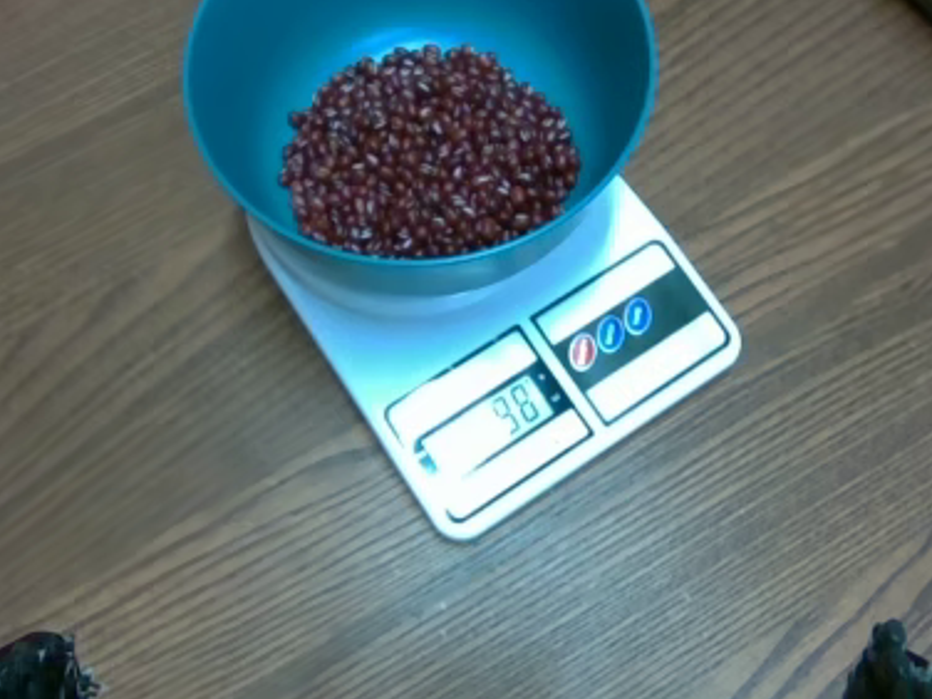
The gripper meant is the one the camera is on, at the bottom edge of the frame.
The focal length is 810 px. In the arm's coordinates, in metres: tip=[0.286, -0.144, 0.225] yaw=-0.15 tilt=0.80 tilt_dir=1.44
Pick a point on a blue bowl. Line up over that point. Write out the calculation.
Blue bowl: at (308, 8)
Where the gripper would land: (478, 683)
Error right in the image ≈ -0.071 m
Error up in the image ≈ 0.256 m
Image right, in the arm's axes = (cos(yaw), sin(yaw)) = (cos(-0.15), sin(-0.15)) = (0.989, -0.149)
Image up, in the arm's axes = (-sin(yaw), cos(yaw)) = (0.149, 0.989)
Move = error right × image right + error up × image up = -0.071 × (0.989, -0.149) + 0.256 × (0.149, 0.989) = (-0.032, 0.264) m
Target = tip + move = (0.286, -0.144) + (-0.032, 0.264) = (0.254, 0.120) m
Distance to move = √((-0.032)² + 0.264²) = 0.266 m
Already lined up (within 0.02 m)? 0.266 ≥ 0.02, so no
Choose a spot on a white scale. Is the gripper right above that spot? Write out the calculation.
White scale: at (506, 378)
Where the gripper would land: (478, 683)
Error right in the image ≈ 0.011 m
Error up in the image ≈ 0.119 m
Image right, in the arm's axes = (cos(yaw), sin(yaw)) = (cos(-0.15), sin(-0.15)) = (0.989, -0.149)
Image up, in the arm's axes = (-sin(yaw), cos(yaw)) = (0.149, 0.989)
Move = error right × image right + error up × image up = 0.011 × (0.989, -0.149) + 0.119 × (0.149, 0.989) = (0.029, 0.116) m
Target = tip + move = (0.286, -0.144) + (0.029, 0.116) = (0.315, -0.028) m
Distance to move = √(0.029² + 0.116²) = 0.120 m
Lined up (within 0.02 m)? 0.120 ≥ 0.02, so no
